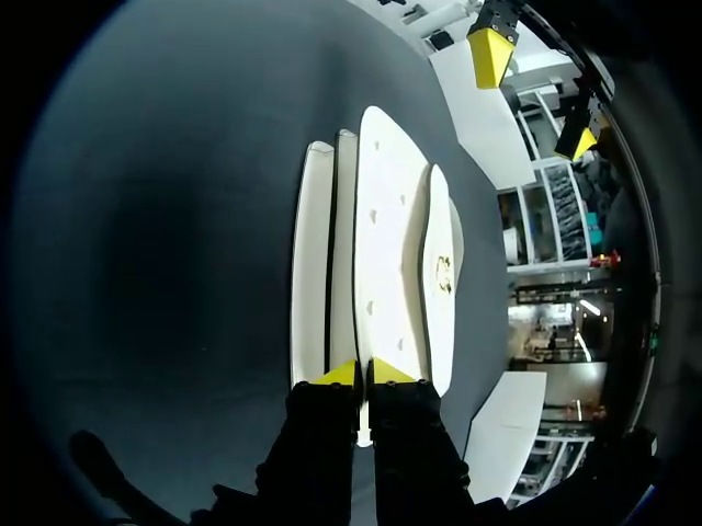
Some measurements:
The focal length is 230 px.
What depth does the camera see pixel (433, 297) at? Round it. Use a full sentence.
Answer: Seen from the camera, pixel (433, 297) lies at a depth of 0.15 meters.
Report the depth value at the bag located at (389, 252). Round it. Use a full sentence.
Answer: The bag located at (389, 252) has a depth from the camera of 0.13 meters.
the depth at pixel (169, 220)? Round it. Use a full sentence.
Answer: The depth of pixel (169, 220) is 0.09 meters.
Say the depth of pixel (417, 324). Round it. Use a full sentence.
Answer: Pixel (417, 324) is at a depth of 0.14 meters.
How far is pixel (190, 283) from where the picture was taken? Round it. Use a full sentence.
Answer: The depth of pixel (190, 283) is 0.10 meters.
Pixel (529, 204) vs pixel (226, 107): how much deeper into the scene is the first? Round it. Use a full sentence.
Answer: The depth of pixel (529, 204) exceeds that of pixel (226, 107) by 2.06 meters.
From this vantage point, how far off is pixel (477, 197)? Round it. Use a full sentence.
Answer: The camera's distance to pixel (477, 197) comes out to 0.45 meters.
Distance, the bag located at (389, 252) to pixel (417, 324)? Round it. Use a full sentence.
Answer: Going straight from the bag located at (389, 252) to pixel (417, 324) covers 0.05 meters.
